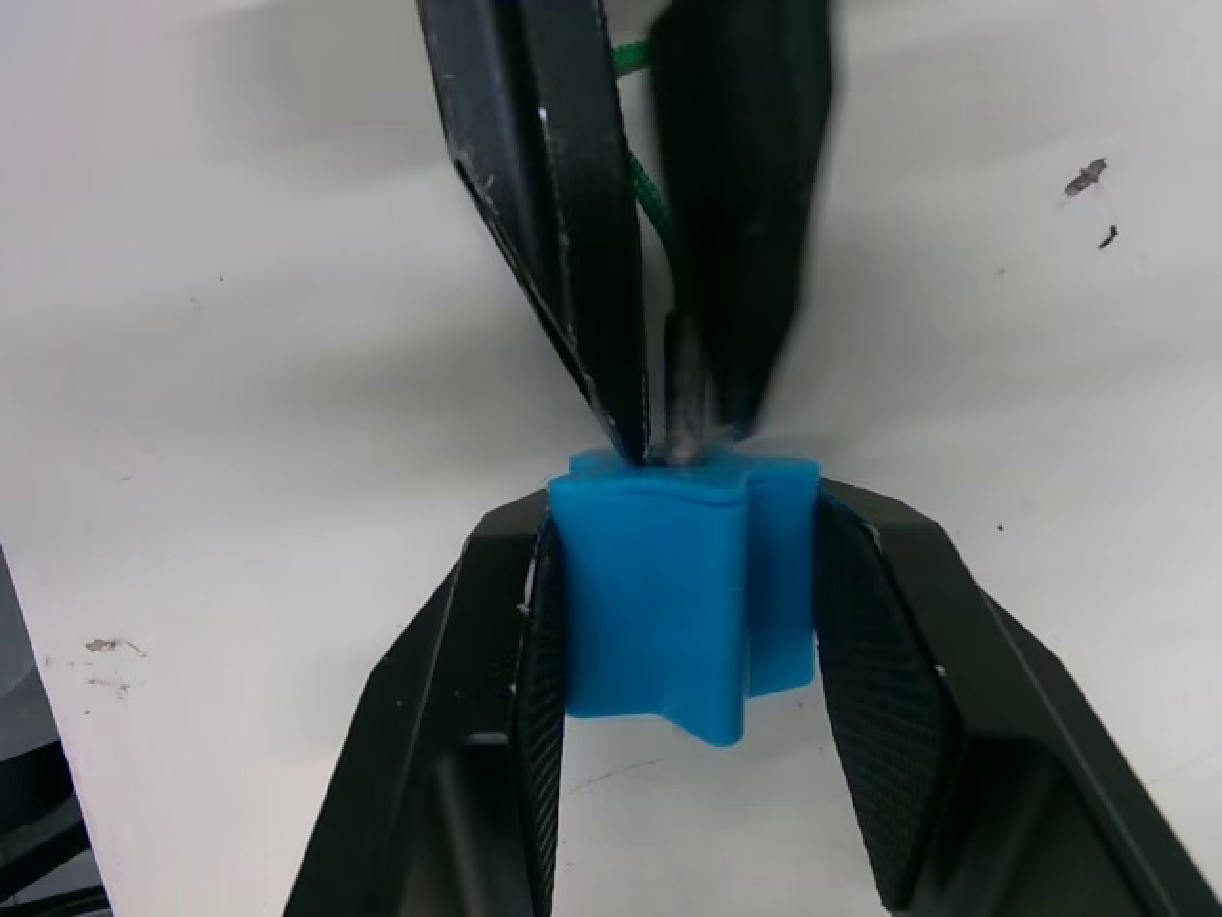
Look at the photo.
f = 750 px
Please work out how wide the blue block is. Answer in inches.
1.1 in
